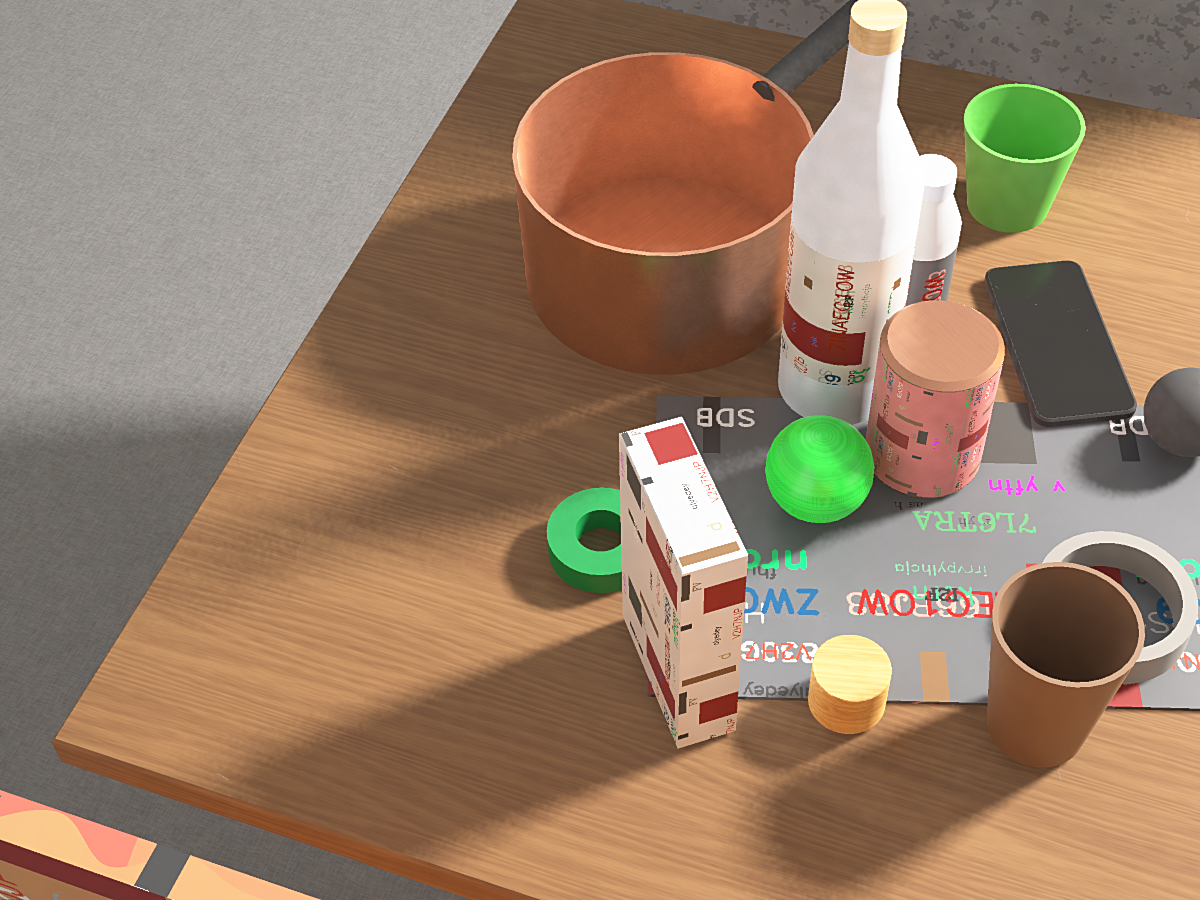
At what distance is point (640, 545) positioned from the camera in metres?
0.984

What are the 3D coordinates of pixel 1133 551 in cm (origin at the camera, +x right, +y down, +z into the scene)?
(32.1, 6.1, 109.2)

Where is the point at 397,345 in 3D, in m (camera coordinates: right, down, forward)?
(-0.139, -0.072, 1.243)

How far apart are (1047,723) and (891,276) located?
283mm

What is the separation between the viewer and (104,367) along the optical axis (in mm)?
2193

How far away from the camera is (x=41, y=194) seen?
2390 millimetres

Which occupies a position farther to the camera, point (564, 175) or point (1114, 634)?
point (564, 175)

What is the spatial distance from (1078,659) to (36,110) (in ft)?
6.235

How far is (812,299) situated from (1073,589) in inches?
9.48

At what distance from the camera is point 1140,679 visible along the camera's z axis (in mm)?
1055

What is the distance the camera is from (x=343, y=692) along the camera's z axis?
3.506 ft

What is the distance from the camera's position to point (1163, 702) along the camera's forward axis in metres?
1.049

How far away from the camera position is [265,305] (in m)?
2.252

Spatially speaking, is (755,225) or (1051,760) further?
(755,225)

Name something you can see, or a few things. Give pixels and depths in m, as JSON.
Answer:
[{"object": "bottle", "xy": [851, 228], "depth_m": 1.049}, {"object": "box", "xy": [681, 580], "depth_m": 0.907}]

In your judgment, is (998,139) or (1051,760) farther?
(998,139)

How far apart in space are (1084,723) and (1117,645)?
4.6cm

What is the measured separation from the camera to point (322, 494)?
116.3cm
